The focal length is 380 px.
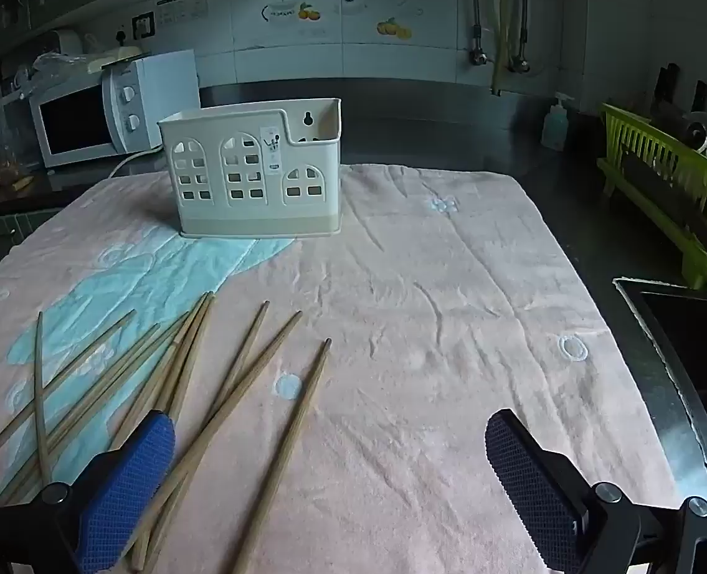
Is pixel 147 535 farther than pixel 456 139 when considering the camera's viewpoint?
No

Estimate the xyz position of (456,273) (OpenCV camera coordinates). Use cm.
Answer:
(9.9, -1.3, 36.2)

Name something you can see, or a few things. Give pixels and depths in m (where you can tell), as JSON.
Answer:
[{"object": "dish rack", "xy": [702, 207]}, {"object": "holder", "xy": [260, 169], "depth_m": 0.374}]

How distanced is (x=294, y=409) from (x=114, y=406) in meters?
0.135

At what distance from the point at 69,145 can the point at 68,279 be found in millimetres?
753

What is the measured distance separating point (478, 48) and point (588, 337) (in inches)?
37.79

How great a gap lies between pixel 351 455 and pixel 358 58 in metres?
1.085

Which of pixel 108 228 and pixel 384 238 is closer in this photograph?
pixel 384 238

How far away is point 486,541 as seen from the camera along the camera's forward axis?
0.540 ft

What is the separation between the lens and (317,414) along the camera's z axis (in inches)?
9.29

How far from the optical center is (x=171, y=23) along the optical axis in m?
0.902

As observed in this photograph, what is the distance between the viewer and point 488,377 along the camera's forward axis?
0.259 m

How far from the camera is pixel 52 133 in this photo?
0.781 metres

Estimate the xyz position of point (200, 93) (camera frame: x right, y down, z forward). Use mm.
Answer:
(-475, -627, 1041)

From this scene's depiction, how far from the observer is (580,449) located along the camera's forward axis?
20.5cm

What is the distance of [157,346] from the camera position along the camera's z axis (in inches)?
10.93

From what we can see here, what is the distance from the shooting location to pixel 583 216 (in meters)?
0.538

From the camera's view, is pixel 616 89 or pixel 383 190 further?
pixel 616 89
